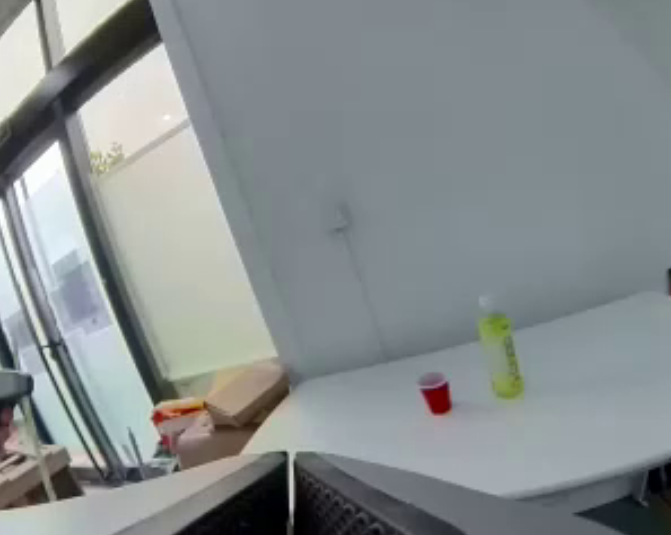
Measure the straight-line distance from the point at column 367, row 93 to the cup near column 437, row 393.
A) 1705 millimetres B) 237 millimetres C) 884 millimetres D) 458 millimetres
Answer: C
What is the direct line distance between the point at column 14, row 281 and the point at column 114, row 111?
A) 2848 millimetres B) 325 millimetres C) 1381 millimetres D) 669 millimetres
Answer: C
Camera-to-cup near column 437, row 393 range?
A) 671 millimetres B) 1113 millimetres C) 405 millimetres D) 244 millimetres
Answer: A
Assess if the point at column 242, row 220 is at a larger distance from the camera than the point at column 55, row 193.
A) Yes B) No
Answer: B
The point at column 14, row 281 is how far from the camera?
A) 1748 millimetres B) 921 millimetres C) 3320 millimetres
Answer: A
Is it the point at column 606, row 348 or the point at column 114, row 111 that's farther from the camera?
A) the point at column 114, row 111 B) the point at column 606, row 348
Answer: A
